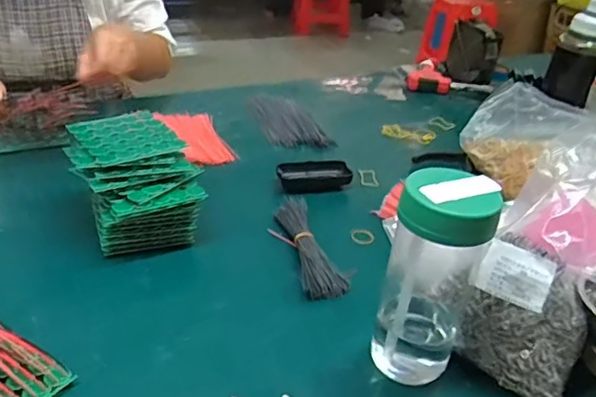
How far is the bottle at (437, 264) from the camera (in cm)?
52.6
